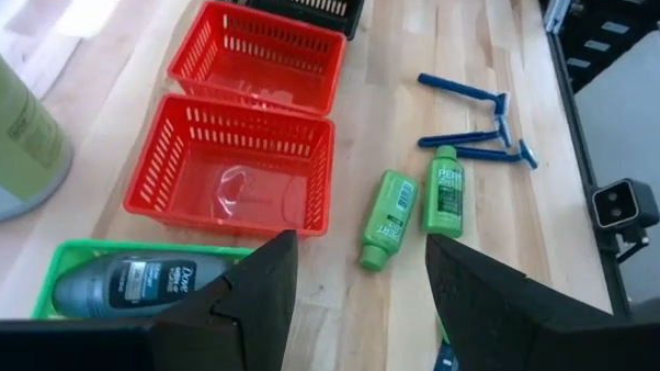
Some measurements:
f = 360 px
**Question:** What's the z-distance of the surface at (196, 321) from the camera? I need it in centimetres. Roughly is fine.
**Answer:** ~6cm.

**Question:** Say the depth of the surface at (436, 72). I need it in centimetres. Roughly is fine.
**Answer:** ~46cm.

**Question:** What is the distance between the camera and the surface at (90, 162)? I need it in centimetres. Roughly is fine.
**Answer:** ~32cm.

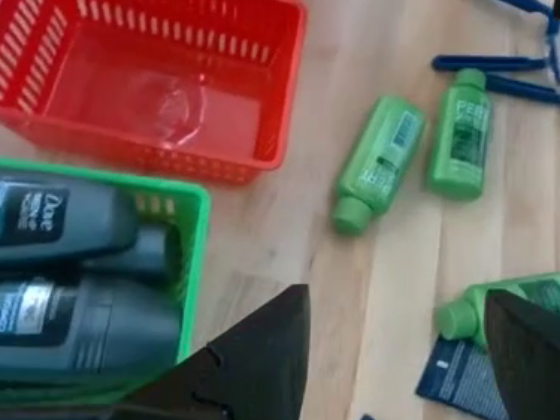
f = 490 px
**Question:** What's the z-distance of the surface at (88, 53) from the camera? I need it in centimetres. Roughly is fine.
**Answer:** ~32cm.

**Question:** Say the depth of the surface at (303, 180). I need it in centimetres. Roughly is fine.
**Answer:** ~31cm.

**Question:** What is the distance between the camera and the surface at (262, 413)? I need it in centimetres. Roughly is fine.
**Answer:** ~7cm.

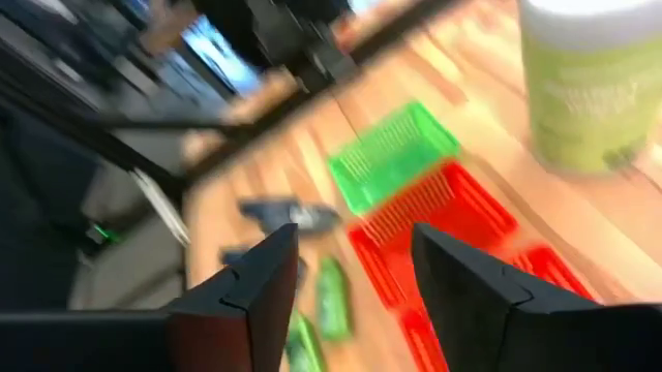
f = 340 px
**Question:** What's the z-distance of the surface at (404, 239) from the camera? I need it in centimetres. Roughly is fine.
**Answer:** ~42cm.

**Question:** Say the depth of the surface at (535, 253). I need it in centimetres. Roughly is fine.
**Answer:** ~30cm.

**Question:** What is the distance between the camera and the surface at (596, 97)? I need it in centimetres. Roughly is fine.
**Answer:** ~26cm.

